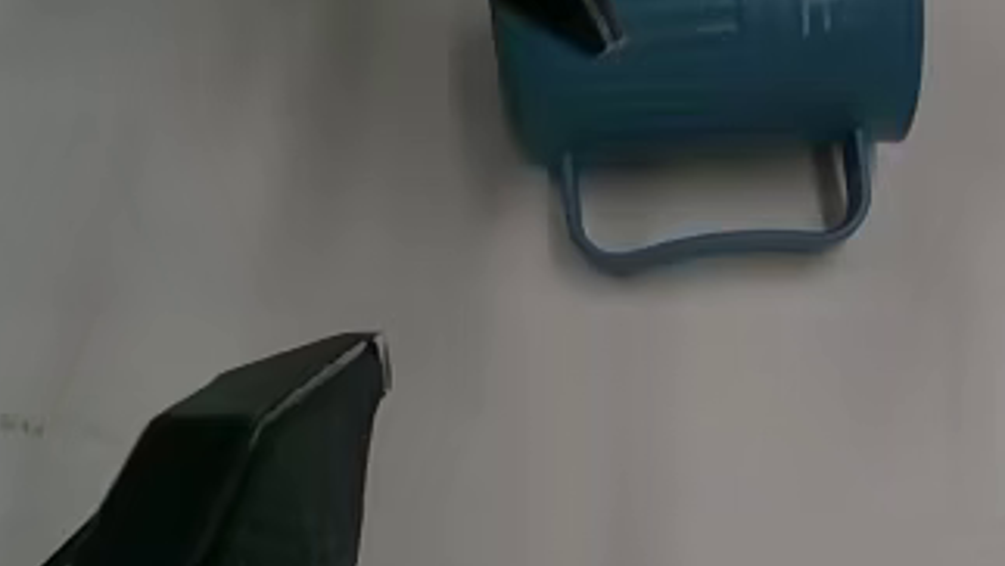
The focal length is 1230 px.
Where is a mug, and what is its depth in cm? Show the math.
Position in the image: (770, 32)
Edges: (502, 76), (922, 25)
Apparent size = √((922 − 502)² + (76 − 25)²) = 423 px
Physical size ≈ 8.7 cm
Distance from the camera = focal length × physical size / apparent size = 1230 × 8.7 / 423 = 25.3 cm
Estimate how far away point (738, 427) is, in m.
0.26
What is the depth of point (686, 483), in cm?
25.8
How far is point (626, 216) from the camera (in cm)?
28.4
